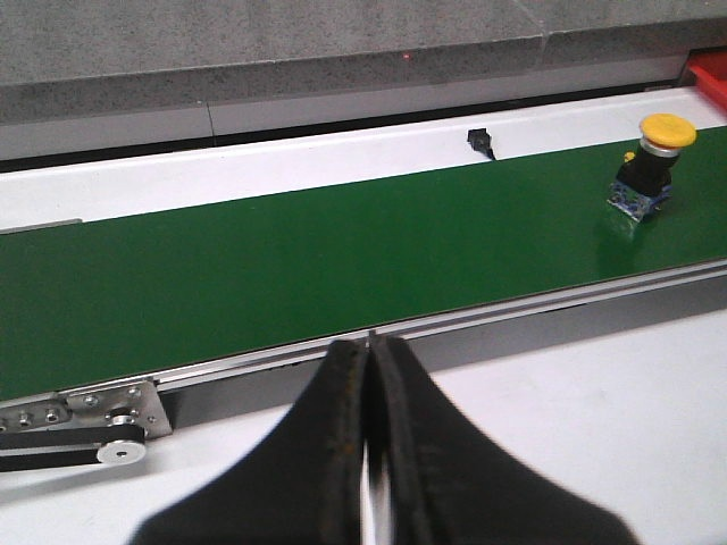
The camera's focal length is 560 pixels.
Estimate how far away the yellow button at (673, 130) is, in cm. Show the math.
Physical span ≈ 3.7 cm
Endpoints: (641, 130), (695, 130)
Span in pixels = 695 - 641 = 54 px
Distance from the camera = focal length × physical span / span in pixels = 560 × 3.7 / 54 = 38.4 cm
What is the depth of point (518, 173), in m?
0.479
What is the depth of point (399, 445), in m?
0.077
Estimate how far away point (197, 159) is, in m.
0.603
